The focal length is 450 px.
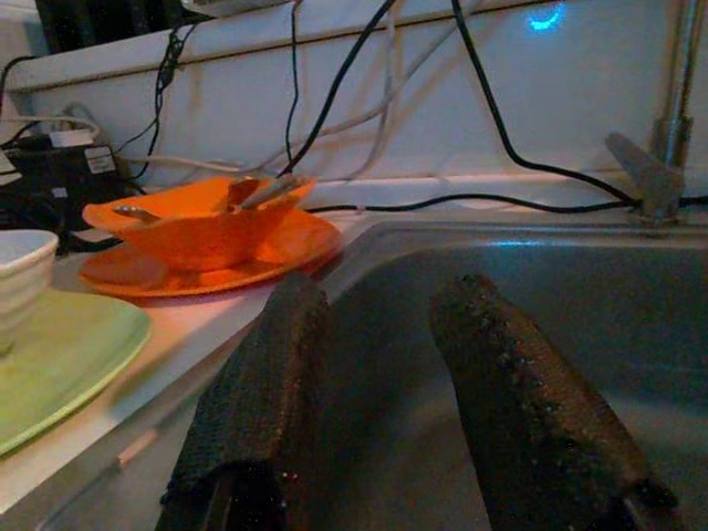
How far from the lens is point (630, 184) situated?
0.397 metres

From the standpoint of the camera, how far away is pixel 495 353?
0.240 feet

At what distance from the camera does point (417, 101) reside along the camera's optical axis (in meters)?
0.445

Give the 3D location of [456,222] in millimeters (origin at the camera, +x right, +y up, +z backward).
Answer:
(99, 37, -424)

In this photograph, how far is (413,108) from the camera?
0.450 m

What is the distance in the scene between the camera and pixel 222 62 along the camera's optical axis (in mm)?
515

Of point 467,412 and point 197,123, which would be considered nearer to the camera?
point 467,412

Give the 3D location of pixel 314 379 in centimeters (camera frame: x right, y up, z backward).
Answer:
(-0.6, -2.0, -7.5)

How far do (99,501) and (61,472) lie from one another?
0.083 ft

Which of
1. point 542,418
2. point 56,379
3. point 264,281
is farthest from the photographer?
point 264,281

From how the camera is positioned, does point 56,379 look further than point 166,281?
No

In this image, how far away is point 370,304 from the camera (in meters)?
0.344

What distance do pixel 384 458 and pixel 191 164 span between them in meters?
0.438

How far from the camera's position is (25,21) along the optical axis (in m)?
0.696

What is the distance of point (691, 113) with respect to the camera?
1.233 feet

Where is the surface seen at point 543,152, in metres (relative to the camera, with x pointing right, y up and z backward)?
(0.180, 0.104, -0.416)

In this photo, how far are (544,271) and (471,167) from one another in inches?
5.51

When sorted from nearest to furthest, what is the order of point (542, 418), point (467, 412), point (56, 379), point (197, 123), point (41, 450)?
point (542, 418) < point (467, 412) < point (41, 450) < point (56, 379) < point (197, 123)

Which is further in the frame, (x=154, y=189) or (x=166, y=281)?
(x=154, y=189)

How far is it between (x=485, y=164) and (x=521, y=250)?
0.115 meters

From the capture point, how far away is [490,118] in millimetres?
427

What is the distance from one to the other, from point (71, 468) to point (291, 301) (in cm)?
13.6

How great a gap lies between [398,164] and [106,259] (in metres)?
0.304
